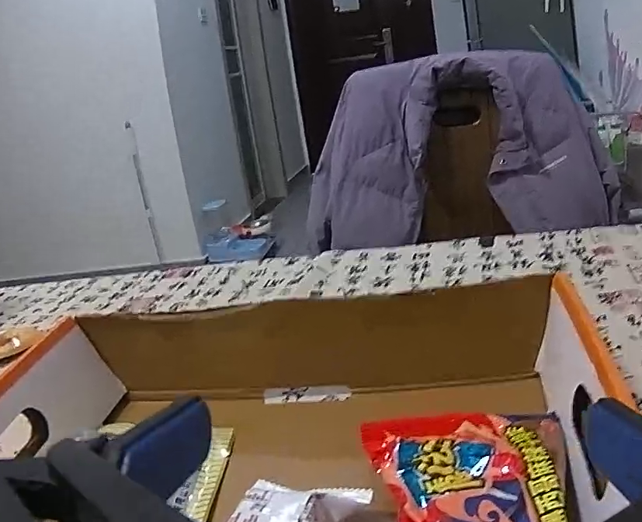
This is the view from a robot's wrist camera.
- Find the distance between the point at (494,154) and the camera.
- 106.5 cm
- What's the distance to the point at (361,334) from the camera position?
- 34.9 cm
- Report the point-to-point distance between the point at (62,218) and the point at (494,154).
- 262.0 cm
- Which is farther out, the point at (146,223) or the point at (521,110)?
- The point at (146,223)
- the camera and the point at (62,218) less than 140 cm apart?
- No
